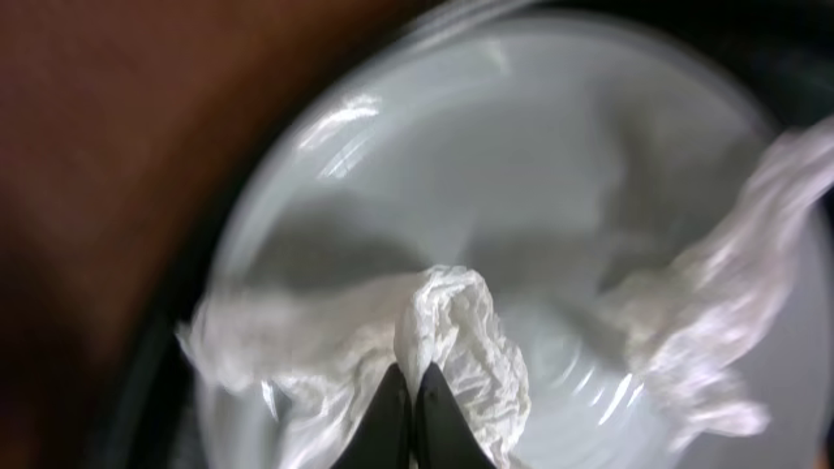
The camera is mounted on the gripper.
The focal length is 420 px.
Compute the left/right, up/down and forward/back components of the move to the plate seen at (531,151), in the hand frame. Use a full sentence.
Relative to the gripper's fingertips, the plate is positioned 3.7 centimeters right, 3.7 centimeters up and 6.3 centimeters forward.

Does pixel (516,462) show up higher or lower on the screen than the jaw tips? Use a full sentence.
In the photo, pixel (516,462) appears lower than the jaw tips.

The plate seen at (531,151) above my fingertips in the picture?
Yes.

